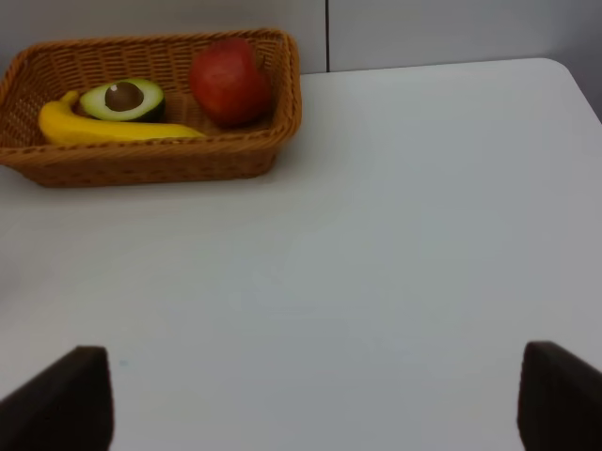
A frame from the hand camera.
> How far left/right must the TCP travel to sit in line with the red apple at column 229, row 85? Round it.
Around 3 inches to the left.
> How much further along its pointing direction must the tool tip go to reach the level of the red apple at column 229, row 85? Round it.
Approximately 17 inches.
